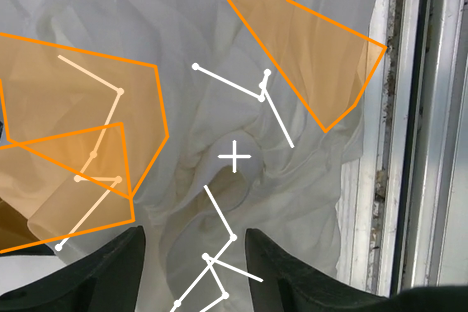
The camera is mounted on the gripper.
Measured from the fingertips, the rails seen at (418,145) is 18.2 cm away.
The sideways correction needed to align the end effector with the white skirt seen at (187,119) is 0.2 cm left.
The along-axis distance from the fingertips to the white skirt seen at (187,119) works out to 3.8 cm.
